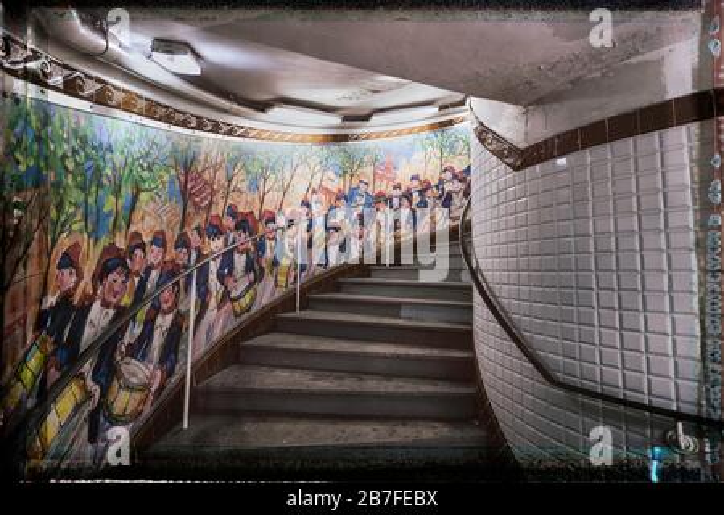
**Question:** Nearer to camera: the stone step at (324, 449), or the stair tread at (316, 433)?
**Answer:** the stone step

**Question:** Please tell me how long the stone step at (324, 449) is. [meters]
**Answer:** about 1.36 m

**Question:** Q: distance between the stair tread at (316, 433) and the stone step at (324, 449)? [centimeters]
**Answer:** about 26 cm

